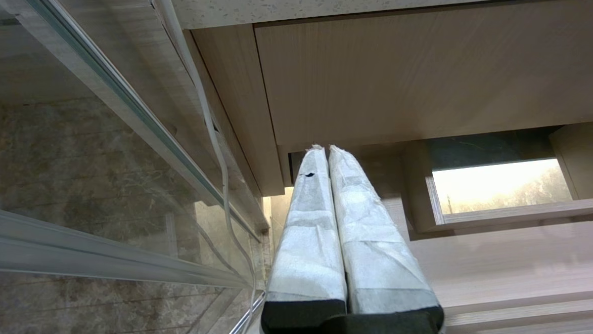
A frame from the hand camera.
**Camera-to-wood-grain panel at pixel [404, 78] range?**
0.418 meters

**Camera-to-pixel [444, 44] range?**
0.363 meters

**Camera-to-pixel [388, 22] range?**
0.323 meters

**Camera-to-pixel [431, 247] range?**
0.718 meters

**Camera-to-pixel [526, 182] range?**
0.774 meters

**Camera-to-pixel [444, 114] range?**
0.524 meters

**Along the viewing direction, how far away is pixel [544, 77]?**
0.444 meters

**I need the actual distance from the wood-grain panel at pixel [404, 78] to pixel [444, 114], not the on-screen one.**
0.149 meters

